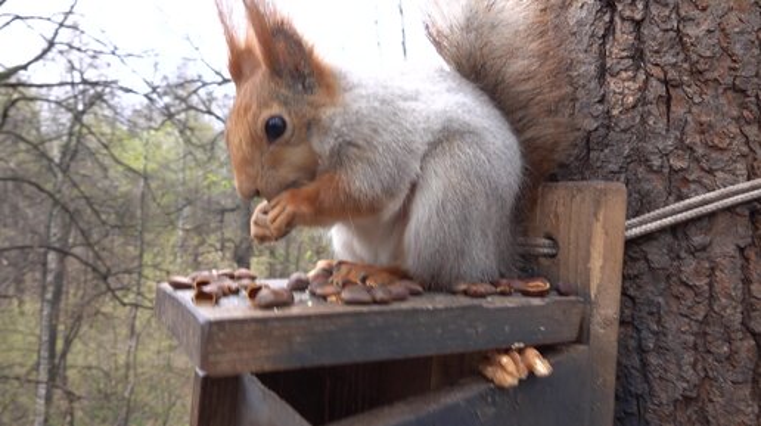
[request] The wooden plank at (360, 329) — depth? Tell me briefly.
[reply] About 415 millimeters from the camera.
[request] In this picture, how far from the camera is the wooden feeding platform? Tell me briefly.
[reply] Close to 427 millimeters.
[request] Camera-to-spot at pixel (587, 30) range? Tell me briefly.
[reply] The camera is 531 millimeters from the spot at pixel (587, 30).
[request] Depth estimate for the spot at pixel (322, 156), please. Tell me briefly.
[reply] About 490 millimeters.
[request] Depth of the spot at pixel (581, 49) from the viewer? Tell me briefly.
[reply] Depth: 533 millimeters.
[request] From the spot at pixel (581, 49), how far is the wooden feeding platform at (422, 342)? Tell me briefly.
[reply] Roughly 189 millimeters in a straight line.
